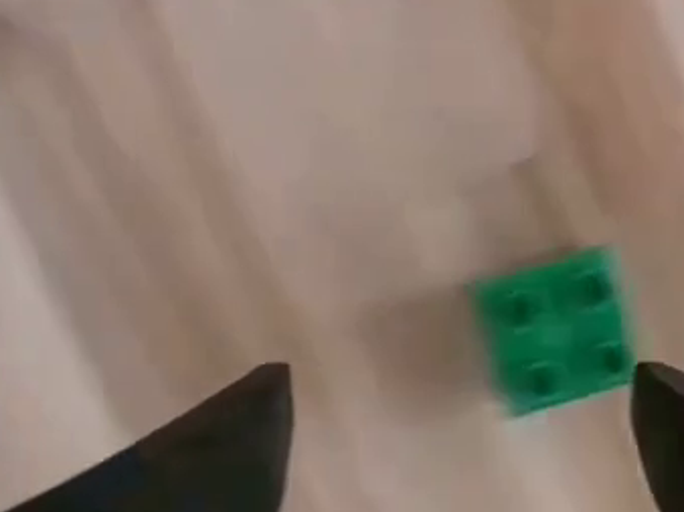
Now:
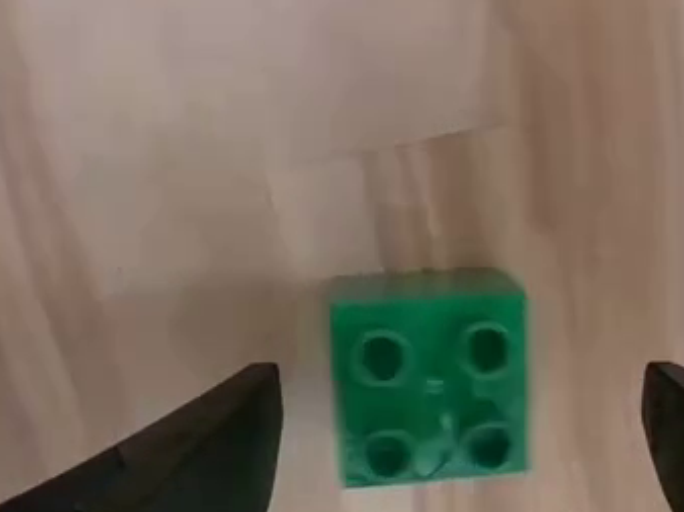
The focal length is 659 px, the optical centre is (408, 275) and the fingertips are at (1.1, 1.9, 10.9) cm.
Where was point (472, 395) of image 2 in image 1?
[590, 332]
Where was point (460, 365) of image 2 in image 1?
[576, 310]
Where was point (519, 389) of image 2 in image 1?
[622, 320]
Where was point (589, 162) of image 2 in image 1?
[626, 157]
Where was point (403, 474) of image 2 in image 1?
[557, 391]
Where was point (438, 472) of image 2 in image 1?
[581, 382]
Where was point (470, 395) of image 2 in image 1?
[588, 332]
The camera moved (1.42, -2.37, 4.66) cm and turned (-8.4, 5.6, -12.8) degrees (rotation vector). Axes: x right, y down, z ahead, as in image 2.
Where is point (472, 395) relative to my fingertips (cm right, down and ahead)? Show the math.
In image 1: (590, 332)
Lens distortion: small
Corrected for the turn = (590, 332) rotated by (8.4, -5.6, 12.8) degrees = (516, 267)
Shift in y = 267 - 395 = -128 px
Pixels from centre = 267 - 275 = -8 px
Depth = (focal length · move down - pixels from centre · move ahead) / shift = (659 · (-2.37) - (-8) · 4.66) / (-128) = (-1561.83 - (-37.28)) / (-128) = -1524.55 / (-128) = 11.9 cm
Right of the camera = (x - centre x) · depth / focal length = (472 - 408) · 11.9 / 659 = 1.2 cm
Down from the camera = (y - centre y) · depth / focal length = (395 - 275) · 11.9 / 659 = 2.2 cm
Offset = (right, down, depth) - fingertips = (1.2, 2.2, 11.9) - (1.1, 1.9, 10.9) = (0.1, 0.3, 1.0) cm
Between the fingers? maybe
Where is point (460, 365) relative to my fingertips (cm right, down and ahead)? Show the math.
In image 1: (576, 310)
Lens distortion: small
Corrected for the turn = (576, 310) rotated by (8.4, -5.6, 12.8) degrees = (508, 243)
Shift in y = 243 - 365 = -122 px
Pixels from centre = 243 - 275 = -32 px
Depth = (focal length · move down - pixels from centre · move ahead) / shift = (659 · (-2.37) - (-32) · 4.66) / (-122) = (-1561.83 - (-149.12)) / (-122) = -1412.71 / (-122) = 11.6 cm
Right of the camera = (x - centre x) · depth / focal length = (460 - 408) · 11.6 / 659 = 0.9 cm
Down from the camera = (y - centre y) · depth / focal length = (365 - 275) · 11.6 / 659 = 1.6 cm
Offset = (right, down, depth) - fingertips = (0.9, 1.6, 11.6) - (1.1, 1.9, 10.9) = (-0.2, -0.3, 0.7) cm
Between the fingers? maybe
